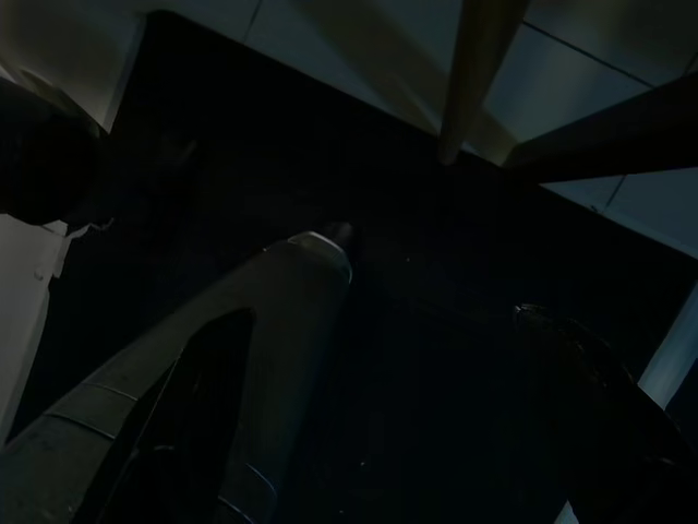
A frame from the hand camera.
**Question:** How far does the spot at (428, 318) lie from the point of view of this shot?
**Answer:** Approx. 629 millimetres

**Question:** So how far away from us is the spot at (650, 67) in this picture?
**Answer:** Approx. 566 millimetres

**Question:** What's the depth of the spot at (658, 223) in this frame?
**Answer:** Approx. 602 millimetres

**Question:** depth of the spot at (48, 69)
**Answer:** Approx. 618 millimetres

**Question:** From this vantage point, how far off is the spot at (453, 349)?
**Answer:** Approx. 635 millimetres

